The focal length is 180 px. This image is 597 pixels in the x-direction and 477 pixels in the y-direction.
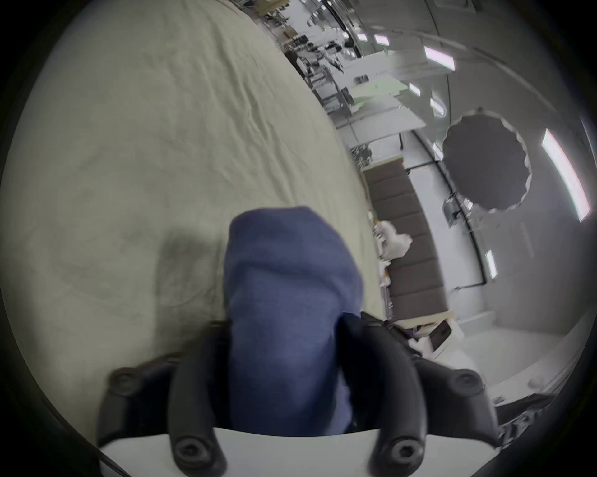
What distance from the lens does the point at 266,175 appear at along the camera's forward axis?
15.2cm

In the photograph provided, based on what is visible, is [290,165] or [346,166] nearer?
[290,165]

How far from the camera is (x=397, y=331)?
0.192 meters

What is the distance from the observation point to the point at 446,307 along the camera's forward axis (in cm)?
71.1

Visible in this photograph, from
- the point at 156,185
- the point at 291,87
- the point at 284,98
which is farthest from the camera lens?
the point at 291,87

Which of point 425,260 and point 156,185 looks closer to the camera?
point 156,185

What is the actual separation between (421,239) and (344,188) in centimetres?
76.3

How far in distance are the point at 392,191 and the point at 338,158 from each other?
0.760 m

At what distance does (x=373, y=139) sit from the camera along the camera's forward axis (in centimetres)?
236.9

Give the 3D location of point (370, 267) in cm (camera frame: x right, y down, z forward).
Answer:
(23.7, 9.4, 54.7)

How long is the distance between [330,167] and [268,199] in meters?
0.313

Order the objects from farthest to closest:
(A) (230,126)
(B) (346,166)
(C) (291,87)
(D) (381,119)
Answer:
1. (D) (381,119)
2. (B) (346,166)
3. (C) (291,87)
4. (A) (230,126)

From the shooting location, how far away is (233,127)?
125 mm

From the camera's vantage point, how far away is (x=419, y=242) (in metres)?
0.909

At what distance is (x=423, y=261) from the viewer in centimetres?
86.4

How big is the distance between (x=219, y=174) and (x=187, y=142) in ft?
0.101

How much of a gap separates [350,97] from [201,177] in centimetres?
404.2

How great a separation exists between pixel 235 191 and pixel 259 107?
0.137 meters

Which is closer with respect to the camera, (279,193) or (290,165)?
(279,193)

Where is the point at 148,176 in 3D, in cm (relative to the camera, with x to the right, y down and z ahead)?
(-7.2, -3.0, 6.1)

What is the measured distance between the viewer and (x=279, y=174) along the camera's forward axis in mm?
174

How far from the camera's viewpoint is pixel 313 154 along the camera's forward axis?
0.302 metres

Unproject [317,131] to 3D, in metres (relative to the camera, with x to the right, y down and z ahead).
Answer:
(0.047, -0.278, 0.400)
